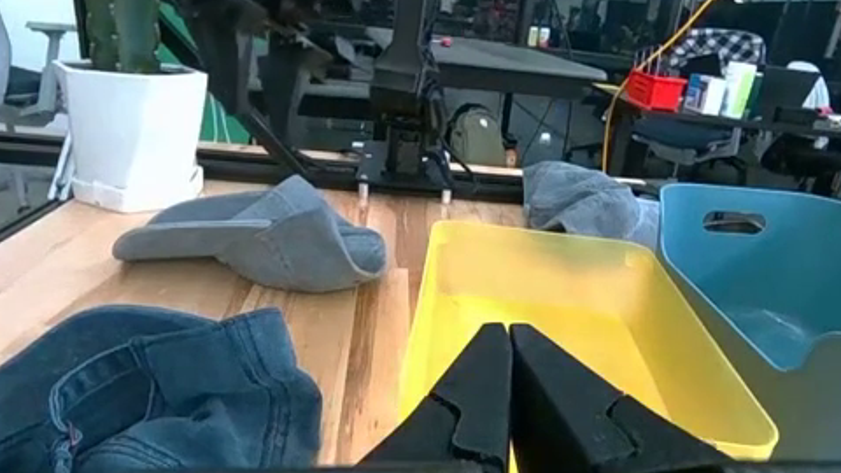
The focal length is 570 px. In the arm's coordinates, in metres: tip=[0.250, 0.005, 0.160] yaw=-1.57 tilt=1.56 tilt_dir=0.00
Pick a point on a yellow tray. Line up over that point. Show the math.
Yellow tray: pixel (573, 326)
Going straight down, the gripper lands: below the picture
Offset right in the picture ≈ 0.102 m
Offset up in the picture ≈ 0.331 m
Picture right, in the arm's axes = (cos(yaw), sin(yaw)) = (cos(-1.57), sin(-1.57)) = (0.001, -1.000)
Picture up, in the arm's axes = (-sin(yaw), cos(yaw)) = (1.000, 0.001)
Move = offset right × picture right + offset up × picture up = 0.102 × (0.001, -1.000) + 0.331 × (1.000, 0.001) = (0.331, -0.102) m
Target = tip + move = (0.250, 0.005) + (0.331, -0.102) = (0.581, -0.097) m
Distance to move = √(0.331² + (-0.102)²) = 0.346 m
Lined up before the move (within 0.02 m)? 0.346 ≥ 0.02, so no
